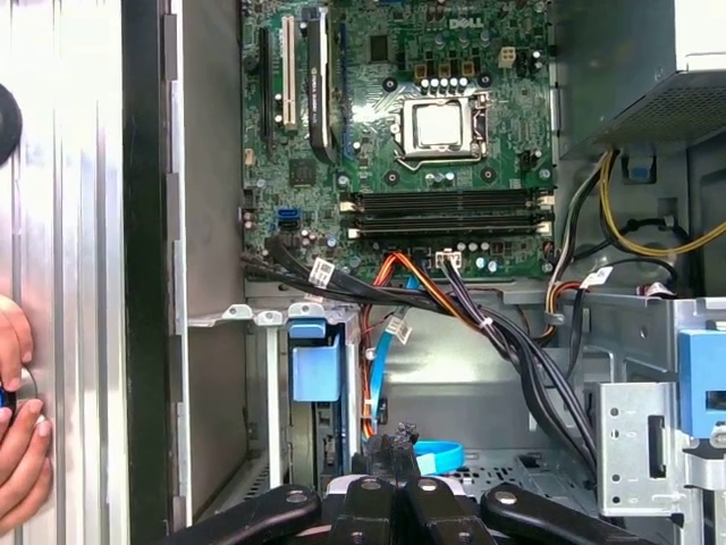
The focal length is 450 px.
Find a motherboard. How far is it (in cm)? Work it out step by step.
Position in the image: (397, 135)
Opposite edges: (243, 140), (549, 140)
Size in pixels = 549 - 243 = 306 px
Actual size: about 24.3 cm
Distance from the camera = focal length * actual size / size in pixels = 450 * 24.3 / 306 = 35.7 cm
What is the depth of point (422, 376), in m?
0.370
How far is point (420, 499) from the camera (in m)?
0.103
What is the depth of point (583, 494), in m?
0.309
